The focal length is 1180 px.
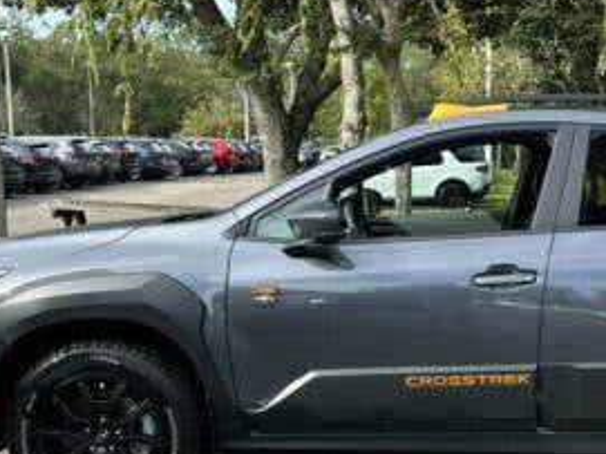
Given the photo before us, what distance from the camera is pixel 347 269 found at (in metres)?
4.60

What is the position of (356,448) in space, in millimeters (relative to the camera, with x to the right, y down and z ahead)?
(212, 885, 4702)

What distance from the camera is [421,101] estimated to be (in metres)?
42.5

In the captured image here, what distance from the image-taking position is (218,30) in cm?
1429

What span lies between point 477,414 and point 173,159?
45.1m

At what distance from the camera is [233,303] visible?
4.64 meters

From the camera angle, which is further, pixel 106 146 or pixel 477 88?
pixel 106 146

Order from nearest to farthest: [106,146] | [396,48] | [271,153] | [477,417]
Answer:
1. [477,417]
2. [396,48]
3. [271,153]
4. [106,146]

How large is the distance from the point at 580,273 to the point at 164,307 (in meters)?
1.61

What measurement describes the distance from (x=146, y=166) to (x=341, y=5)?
3569cm

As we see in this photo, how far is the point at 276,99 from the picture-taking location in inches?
667

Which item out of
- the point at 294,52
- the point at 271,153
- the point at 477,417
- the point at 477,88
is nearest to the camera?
the point at 477,417

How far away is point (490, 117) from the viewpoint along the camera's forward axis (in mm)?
4743

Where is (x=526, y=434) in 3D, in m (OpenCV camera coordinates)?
(0.87, 0.81, 4.53)

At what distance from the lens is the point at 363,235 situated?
478 cm

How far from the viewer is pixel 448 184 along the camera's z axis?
16.4 feet

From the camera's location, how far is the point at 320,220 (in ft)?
14.8

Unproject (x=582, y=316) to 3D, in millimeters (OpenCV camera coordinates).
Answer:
(1062, 337, 4419)

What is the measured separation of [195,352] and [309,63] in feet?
42.2

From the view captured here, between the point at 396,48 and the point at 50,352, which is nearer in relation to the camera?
the point at 50,352

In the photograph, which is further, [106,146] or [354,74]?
[106,146]

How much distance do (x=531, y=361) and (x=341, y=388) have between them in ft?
2.44

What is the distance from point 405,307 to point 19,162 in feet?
90.1
